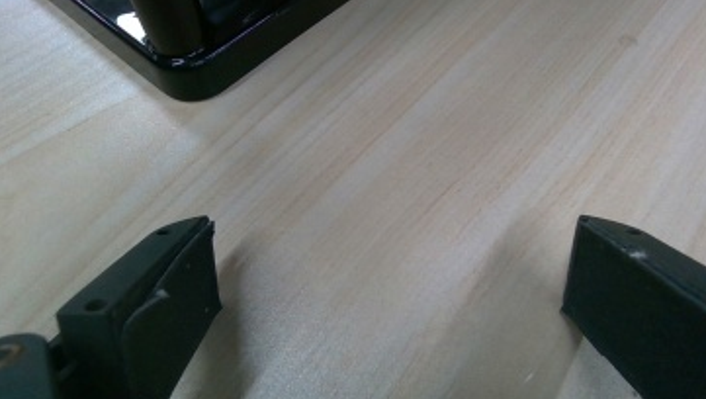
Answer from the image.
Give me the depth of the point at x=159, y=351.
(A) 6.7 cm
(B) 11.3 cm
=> (A) 6.7 cm
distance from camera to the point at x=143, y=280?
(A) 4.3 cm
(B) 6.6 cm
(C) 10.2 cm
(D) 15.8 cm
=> (B) 6.6 cm
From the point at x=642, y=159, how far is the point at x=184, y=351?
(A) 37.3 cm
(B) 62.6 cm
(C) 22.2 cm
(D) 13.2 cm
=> (D) 13.2 cm
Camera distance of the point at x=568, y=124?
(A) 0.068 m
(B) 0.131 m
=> (B) 0.131 m
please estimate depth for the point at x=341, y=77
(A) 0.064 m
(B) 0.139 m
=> (B) 0.139 m
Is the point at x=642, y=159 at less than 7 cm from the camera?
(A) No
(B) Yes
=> (A) No
